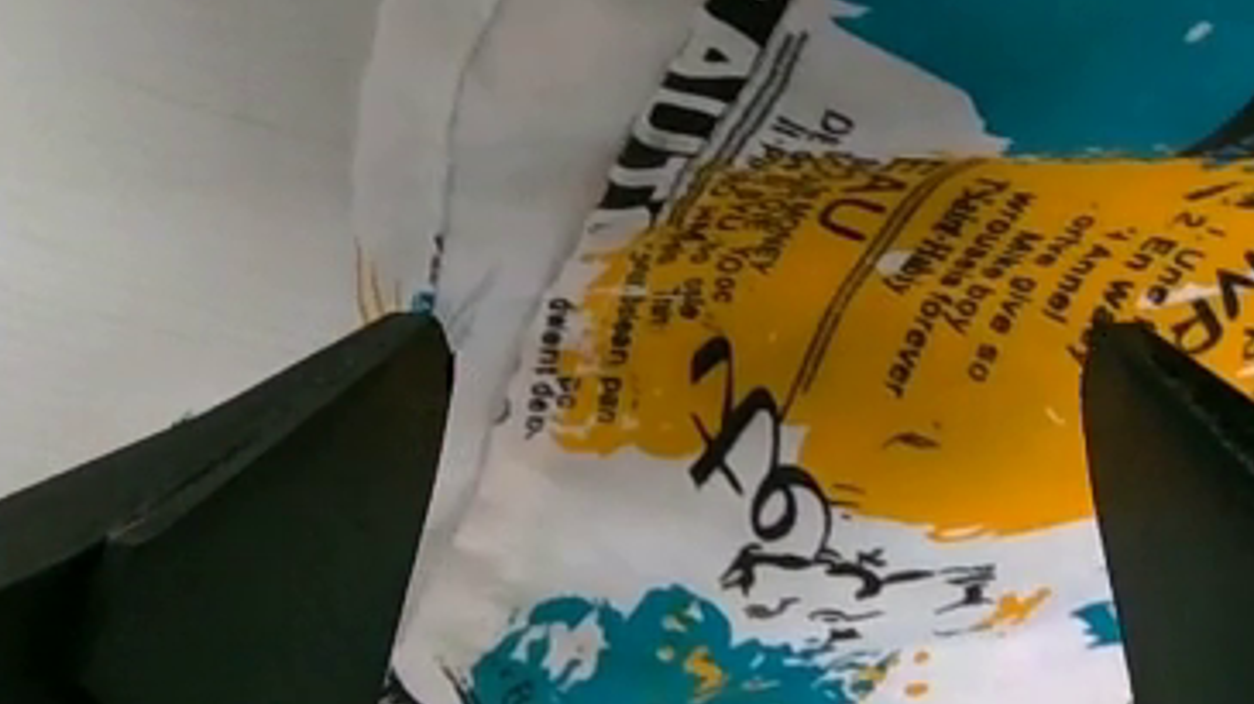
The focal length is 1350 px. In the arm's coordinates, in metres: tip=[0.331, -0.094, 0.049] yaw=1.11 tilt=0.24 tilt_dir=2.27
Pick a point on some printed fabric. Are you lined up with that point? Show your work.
Printed fabric: at (936, 286)
Spot straight below the gripper: (746, 226)
Offset right in the picture ≈ 0.024 m
Offset up in the picture ≈ -0.012 m
Picture right, in the arm's axes = (cos(yaw), sin(yaw)) = (cos(1.11), sin(1.11)) = (0.445, 0.896)
Picture up, in the arm's axes = (-sin(yaw), cos(yaw)) = (-0.896, 0.445)
Move = offset right × picture right + offset up × picture up = 0.024 × (0.445, 0.896) + (-0.012) × (-0.896, 0.445) = (0.021, 0.016) m
Goal = tip + move = (0.331, -0.094) + (0.021, 0.016) = (0.352, -0.078) m
Distance to move = √(0.021² + 0.016²) = 0.026 m
Lined up (within 0.02 m)? 0.026 ≥ 0.02, so no
